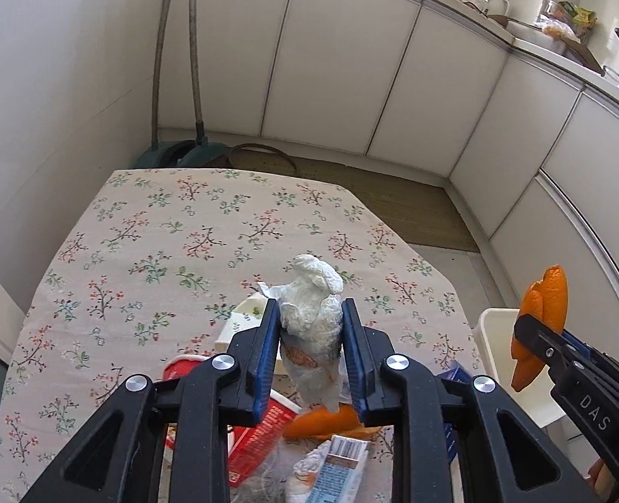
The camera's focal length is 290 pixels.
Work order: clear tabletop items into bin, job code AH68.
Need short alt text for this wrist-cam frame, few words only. Robot gripper holding crumpled white plastic
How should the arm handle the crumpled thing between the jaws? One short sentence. Grip it lightly and lift slowly, since thin plastic can slip or tear.
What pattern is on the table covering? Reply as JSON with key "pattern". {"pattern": "floral"}
Give an estimate of the distance between the floral table at (182,232) and the red packet at (256,437). Answer in inches. Just the number. 11.4
How far away from the viewer does the surface at (80,303) sit? Answer in inches. Just the number. 10.4
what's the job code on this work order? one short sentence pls The job code is AH68.
The floral table at (182,232) and the red packet at (256,437): which of them is farther from the lens? floral table
Give me the depth of the surface at (362,132). Answer in inches. Just the number. 39.2
